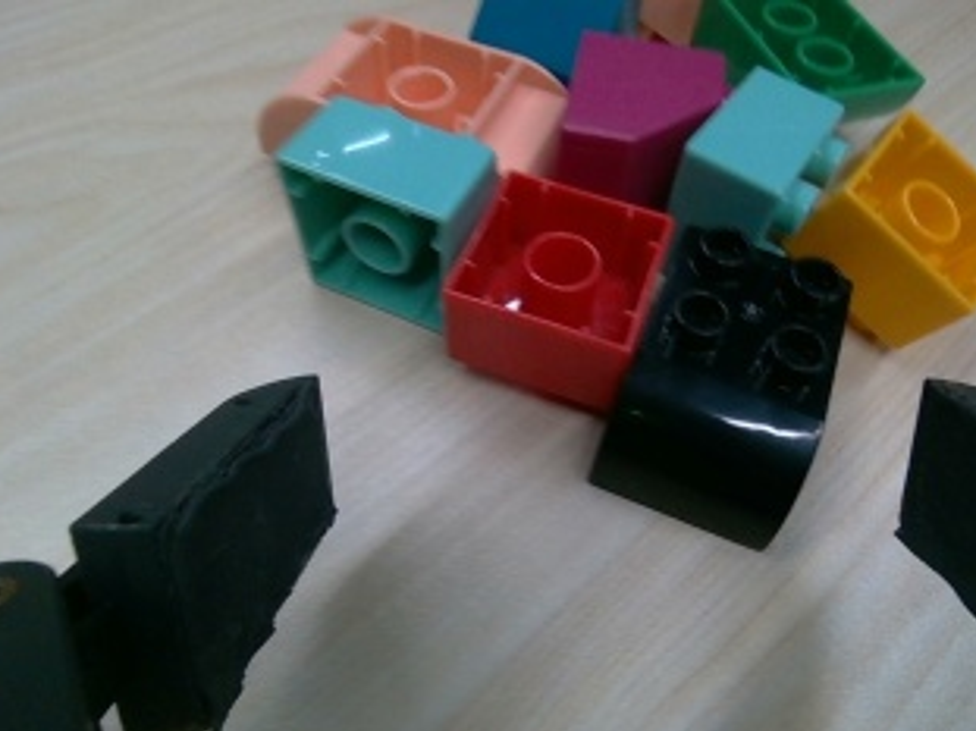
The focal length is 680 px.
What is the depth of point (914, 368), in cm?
13.7
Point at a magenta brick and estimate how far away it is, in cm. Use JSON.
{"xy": [635, 108], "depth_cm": 12.5}
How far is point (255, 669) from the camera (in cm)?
10.0
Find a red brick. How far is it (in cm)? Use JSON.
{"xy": [560, 290], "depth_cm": 11.2}
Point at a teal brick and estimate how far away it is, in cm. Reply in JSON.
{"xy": [381, 196], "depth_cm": 10.8}
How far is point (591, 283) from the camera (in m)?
0.113
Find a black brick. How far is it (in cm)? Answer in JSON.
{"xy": [729, 396], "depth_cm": 10.7}
